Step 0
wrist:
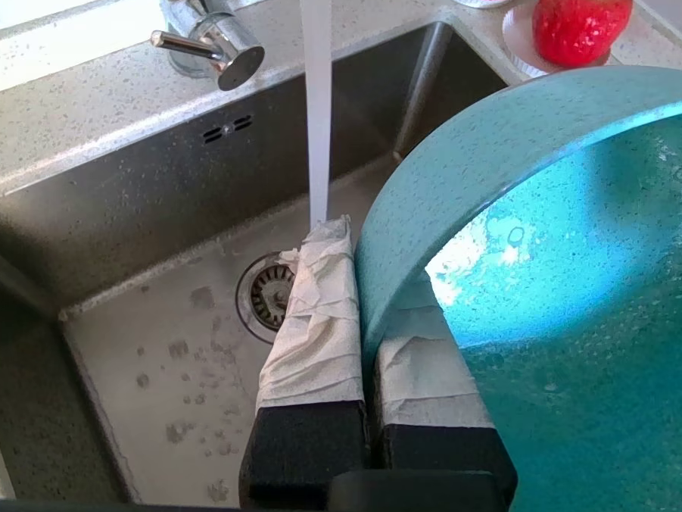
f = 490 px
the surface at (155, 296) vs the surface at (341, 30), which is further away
The surface at (155, 296)
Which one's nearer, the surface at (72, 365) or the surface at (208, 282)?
The surface at (72, 365)
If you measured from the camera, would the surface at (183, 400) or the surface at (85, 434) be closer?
The surface at (85, 434)
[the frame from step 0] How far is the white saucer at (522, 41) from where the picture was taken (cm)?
About 47.9 cm
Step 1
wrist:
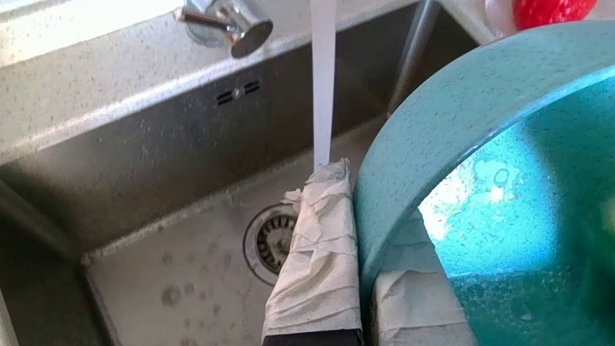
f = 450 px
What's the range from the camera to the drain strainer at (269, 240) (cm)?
About 58.8 cm
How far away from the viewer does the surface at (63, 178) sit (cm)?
About 43.4 cm
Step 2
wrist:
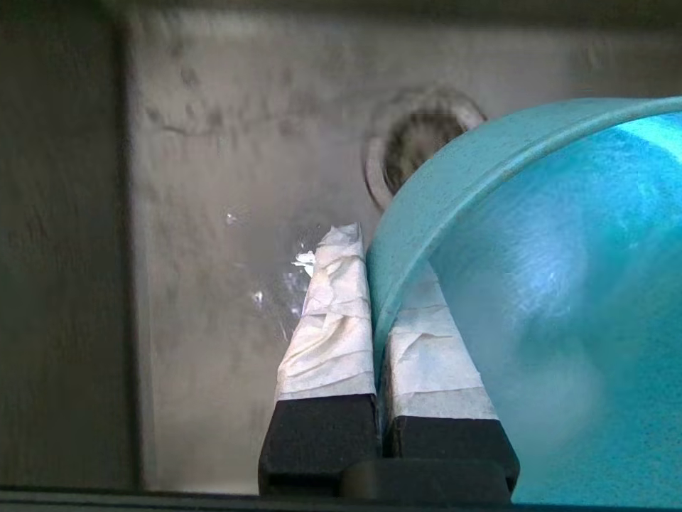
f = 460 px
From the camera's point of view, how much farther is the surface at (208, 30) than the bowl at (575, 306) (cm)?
About 15.9 cm
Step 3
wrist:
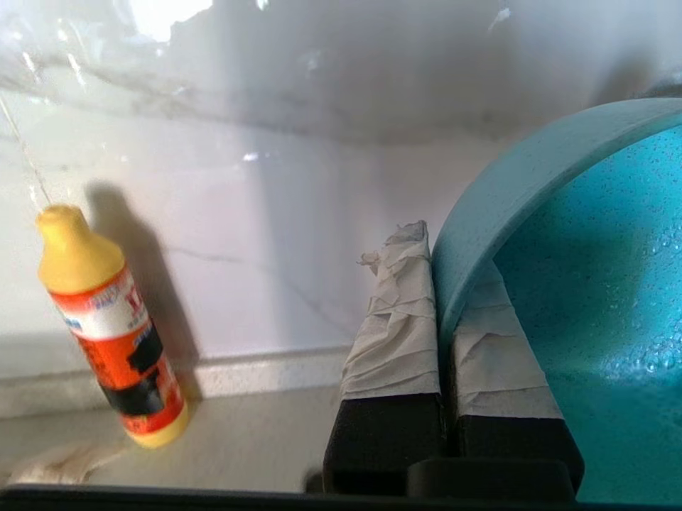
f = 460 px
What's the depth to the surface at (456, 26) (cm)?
About 32.8 cm
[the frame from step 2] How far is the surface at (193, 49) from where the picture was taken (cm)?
About 34.5 cm
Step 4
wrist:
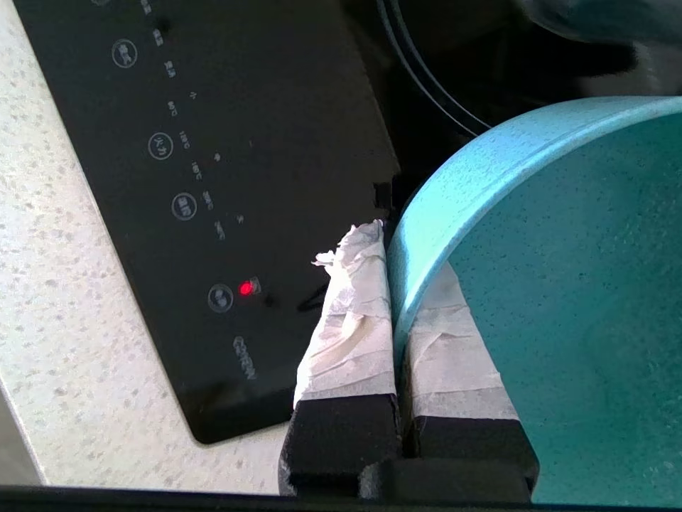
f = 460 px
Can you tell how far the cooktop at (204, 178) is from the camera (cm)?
About 22.9 cm
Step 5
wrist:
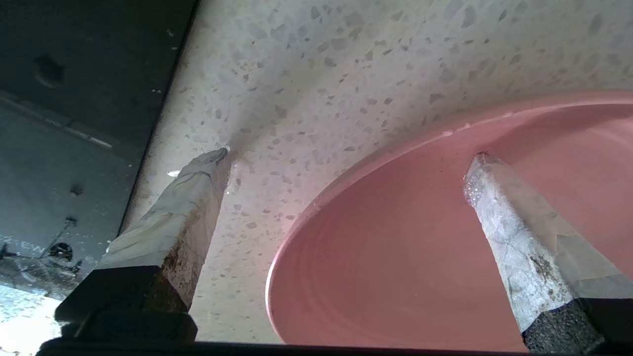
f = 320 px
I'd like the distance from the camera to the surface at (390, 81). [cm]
About 11.6 cm
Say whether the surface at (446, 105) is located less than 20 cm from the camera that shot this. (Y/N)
Y
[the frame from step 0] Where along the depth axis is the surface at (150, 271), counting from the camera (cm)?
About 56.3 cm
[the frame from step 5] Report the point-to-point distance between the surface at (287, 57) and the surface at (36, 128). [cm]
About 9.8 cm
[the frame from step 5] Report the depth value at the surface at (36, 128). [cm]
About 11.9 cm
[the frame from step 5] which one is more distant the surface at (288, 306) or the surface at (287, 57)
The surface at (288, 306)
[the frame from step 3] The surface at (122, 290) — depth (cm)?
About 37.1 cm
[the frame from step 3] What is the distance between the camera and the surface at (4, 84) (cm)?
About 34.6 cm
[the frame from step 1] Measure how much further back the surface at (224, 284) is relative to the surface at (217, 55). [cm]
About 10.0 cm
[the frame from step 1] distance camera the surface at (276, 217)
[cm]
About 60.5 cm
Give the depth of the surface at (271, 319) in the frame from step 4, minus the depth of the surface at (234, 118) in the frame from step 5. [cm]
11.1 cm
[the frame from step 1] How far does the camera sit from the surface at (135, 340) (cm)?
About 51.2 cm
